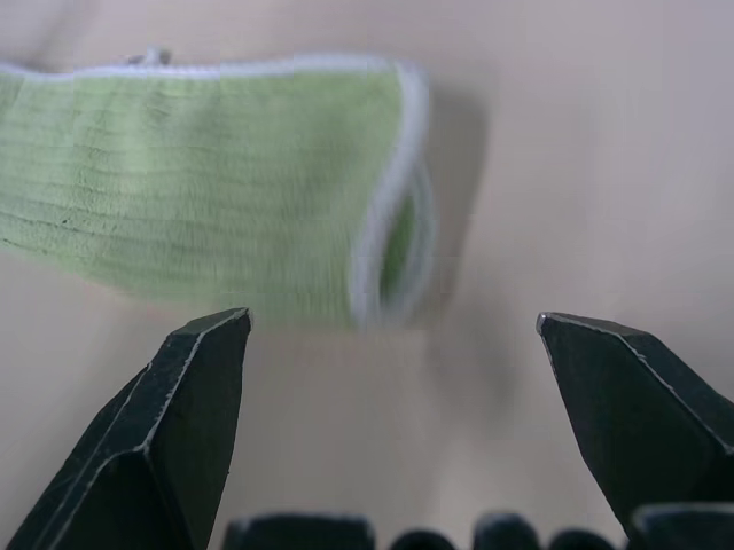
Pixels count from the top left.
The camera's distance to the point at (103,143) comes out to 0.214 meters.
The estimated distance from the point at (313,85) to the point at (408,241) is 0.081 meters.
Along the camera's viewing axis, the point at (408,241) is 0.157 meters out.
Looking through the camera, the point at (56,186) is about 0.216 meters away.
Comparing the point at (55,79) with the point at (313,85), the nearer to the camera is the point at (313,85).
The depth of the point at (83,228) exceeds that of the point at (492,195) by 0.042 meters.
